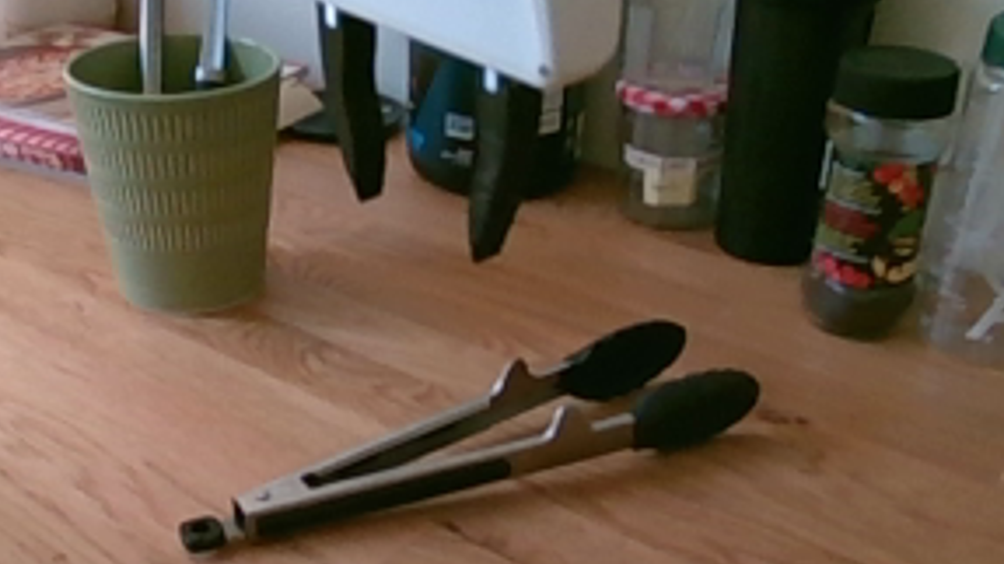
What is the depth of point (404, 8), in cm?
59.1
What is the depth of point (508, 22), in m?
0.54
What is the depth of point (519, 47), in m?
0.54
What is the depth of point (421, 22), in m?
0.59
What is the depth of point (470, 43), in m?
0.57
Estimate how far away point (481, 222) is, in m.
0.62
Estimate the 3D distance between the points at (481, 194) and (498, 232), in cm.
2.8
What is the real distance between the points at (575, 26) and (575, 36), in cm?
0.4
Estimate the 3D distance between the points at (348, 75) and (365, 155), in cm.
4.2
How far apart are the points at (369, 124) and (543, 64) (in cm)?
14.9
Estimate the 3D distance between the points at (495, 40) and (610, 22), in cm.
4.6
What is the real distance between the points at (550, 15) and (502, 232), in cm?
12.8
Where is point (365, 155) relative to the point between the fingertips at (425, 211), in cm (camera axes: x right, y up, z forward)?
-2.9, 2.9, 1.4
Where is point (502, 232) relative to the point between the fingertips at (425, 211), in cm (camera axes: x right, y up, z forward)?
3.5, -1.4, -3.1
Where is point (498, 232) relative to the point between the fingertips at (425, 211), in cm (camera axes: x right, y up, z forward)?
3.3, -1.4, -3.2
